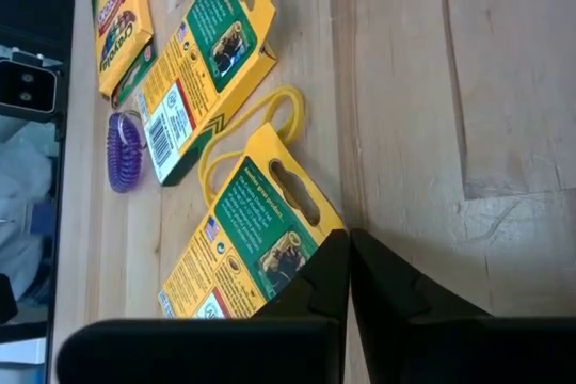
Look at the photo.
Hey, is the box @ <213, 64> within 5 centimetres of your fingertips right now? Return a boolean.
false
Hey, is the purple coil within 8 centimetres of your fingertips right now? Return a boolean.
false
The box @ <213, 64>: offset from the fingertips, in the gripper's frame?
left: 6.4 centimetres, up: 5.4 centimetres and forward: 8.4 centimetres
